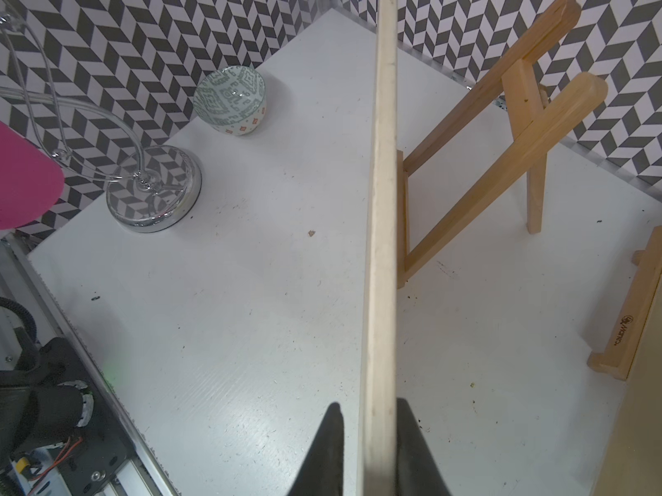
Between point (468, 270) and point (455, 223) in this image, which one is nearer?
point (455, 223)

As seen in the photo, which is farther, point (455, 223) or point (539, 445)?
point (539, 445)

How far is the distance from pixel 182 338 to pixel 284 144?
330 millimetres

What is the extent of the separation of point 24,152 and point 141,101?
0.277m

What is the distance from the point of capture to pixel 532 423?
0.310 m

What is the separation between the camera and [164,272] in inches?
16.76

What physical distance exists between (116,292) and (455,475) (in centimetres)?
50.2

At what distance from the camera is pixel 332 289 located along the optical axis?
1.288 feet

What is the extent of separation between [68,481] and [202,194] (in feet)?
1.225

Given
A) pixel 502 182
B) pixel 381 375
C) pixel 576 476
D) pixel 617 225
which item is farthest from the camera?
pixel 617 225

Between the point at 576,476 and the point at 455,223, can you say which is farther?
the point at 576,476

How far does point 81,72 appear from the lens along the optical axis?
41.7 cm

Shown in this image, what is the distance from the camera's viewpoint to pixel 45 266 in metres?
0.447

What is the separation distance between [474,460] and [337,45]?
69.3cm

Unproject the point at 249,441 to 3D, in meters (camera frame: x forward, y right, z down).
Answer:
(0.333, -0.097, 0.217)

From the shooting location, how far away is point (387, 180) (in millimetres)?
92

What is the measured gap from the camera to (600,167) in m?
0.414

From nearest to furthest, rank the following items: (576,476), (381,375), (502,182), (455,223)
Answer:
(381,375)
(502,182)
(455,223)
(576,476)

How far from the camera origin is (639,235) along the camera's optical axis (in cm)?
38.3

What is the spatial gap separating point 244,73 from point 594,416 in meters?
0.691

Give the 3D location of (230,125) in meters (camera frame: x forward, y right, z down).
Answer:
(0.468, -0.163, -0.188)

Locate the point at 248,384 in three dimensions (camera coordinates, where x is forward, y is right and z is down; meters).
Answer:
(0.356, -0.104, 0.164)

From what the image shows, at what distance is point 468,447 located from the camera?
1.011ft
